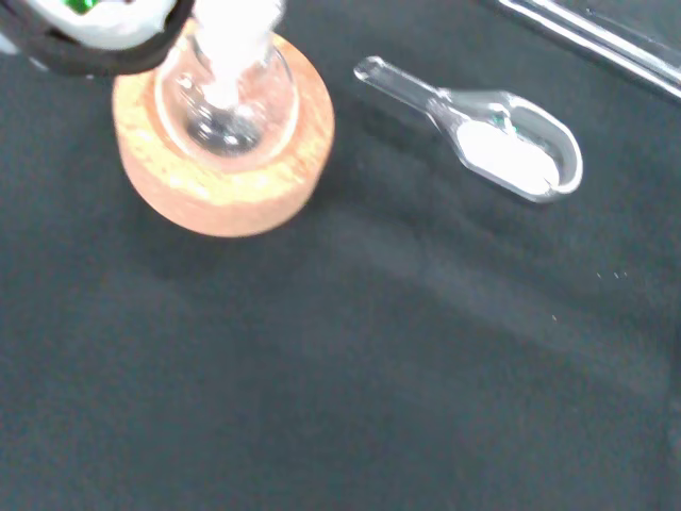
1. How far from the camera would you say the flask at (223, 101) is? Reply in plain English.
Estimated at 8.9 inches.
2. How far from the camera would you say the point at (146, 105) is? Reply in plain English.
Estimated at 9.0 inches.
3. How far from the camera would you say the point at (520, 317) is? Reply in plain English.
Estimated at 10.7 inches.
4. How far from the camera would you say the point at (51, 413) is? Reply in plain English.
Estimated at 8.4 inches.
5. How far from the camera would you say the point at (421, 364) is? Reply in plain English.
Estimated at 10.0 inches.
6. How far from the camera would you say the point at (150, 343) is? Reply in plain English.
Estimated at 9.1 inches.
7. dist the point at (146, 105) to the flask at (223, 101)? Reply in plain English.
About 1.1 inches, straight-line.
